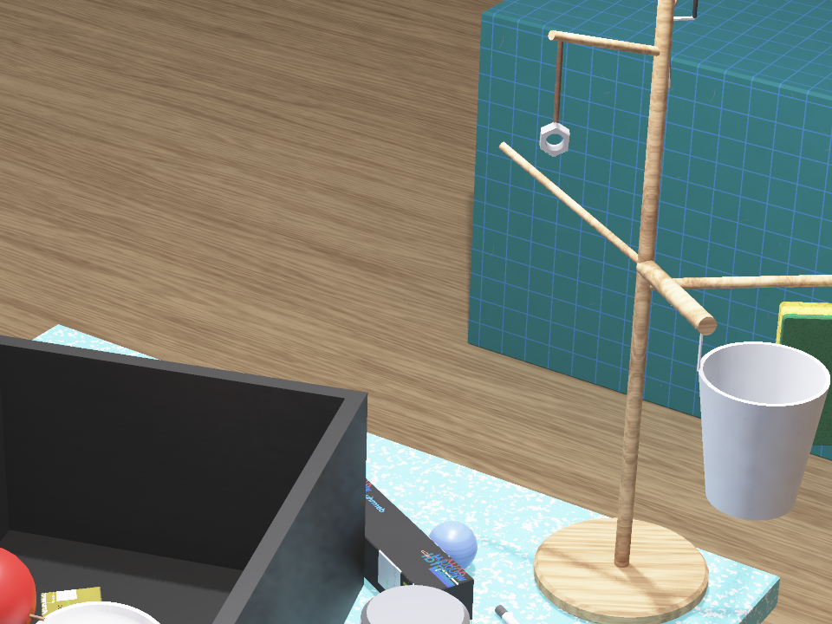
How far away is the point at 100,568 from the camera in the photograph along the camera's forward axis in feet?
6.047

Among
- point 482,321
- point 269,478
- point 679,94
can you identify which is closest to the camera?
point 269,478

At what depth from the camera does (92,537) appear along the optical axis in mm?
1870

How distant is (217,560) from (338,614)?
5.00 inches

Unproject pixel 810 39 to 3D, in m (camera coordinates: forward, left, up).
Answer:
(3.223, -0.531, 0.367)

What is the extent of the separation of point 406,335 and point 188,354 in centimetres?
32.5

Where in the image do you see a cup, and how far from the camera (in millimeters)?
[758,434], 1626 millimeters

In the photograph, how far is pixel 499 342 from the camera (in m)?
3.494

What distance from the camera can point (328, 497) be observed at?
5.546 ft

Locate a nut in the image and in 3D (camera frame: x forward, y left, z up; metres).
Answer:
(555, 148), at (1.623, -0.094, 0.111)

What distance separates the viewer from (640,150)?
10.603 ft

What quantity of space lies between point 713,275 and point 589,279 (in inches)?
7.75

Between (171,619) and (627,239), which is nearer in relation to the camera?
(171,619)

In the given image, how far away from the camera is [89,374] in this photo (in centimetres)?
180.1

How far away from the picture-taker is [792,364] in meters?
1.684

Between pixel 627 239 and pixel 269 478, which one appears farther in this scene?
pixel 627 239

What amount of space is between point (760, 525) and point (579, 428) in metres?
0.324

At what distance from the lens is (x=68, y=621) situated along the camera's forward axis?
5.305 ft

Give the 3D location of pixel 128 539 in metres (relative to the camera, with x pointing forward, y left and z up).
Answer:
(1.862, 0.223, -0.177)
